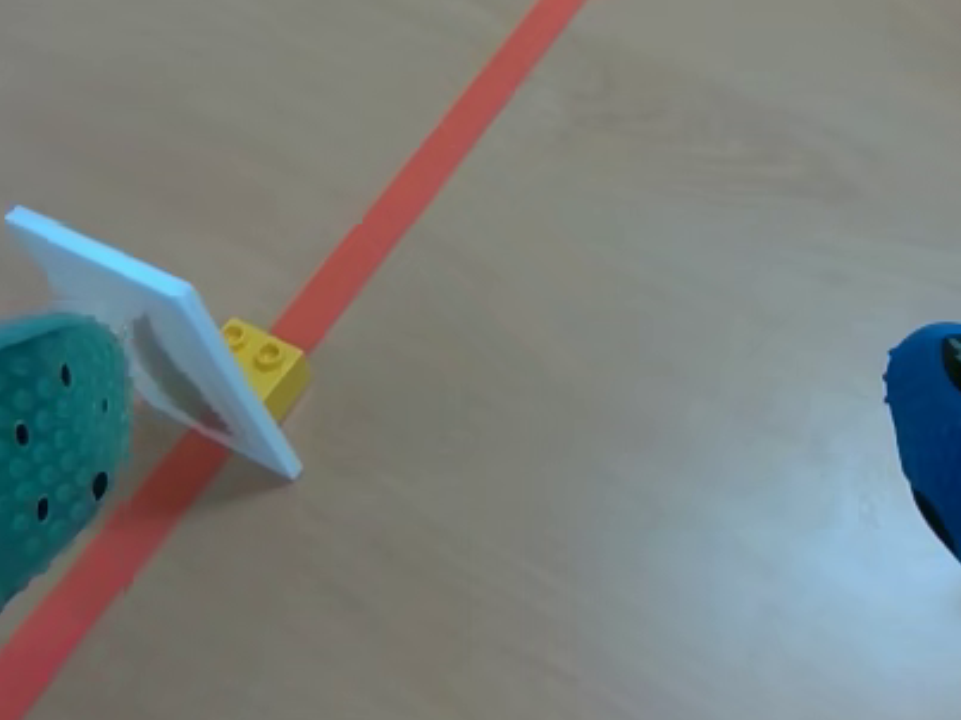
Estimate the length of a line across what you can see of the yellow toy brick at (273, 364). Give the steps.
Physical size ≈ 3.6 cm
Opposite edges: (239, 319), (298, 397)
Apparent size = √((298 - 239)² + (397 - 319)²) = 98 px
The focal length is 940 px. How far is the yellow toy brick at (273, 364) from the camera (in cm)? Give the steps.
Depth = focal length × physical size / apparent size = 940 × 3.6 / 98 = 34.5 cm
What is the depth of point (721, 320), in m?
0.368
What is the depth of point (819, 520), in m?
0.329
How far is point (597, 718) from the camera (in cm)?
29.9
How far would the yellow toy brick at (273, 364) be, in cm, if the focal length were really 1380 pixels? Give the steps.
Depth = focal length × physical size / apparent size = 1380 × 3.6 / 98 = 50.7 cm
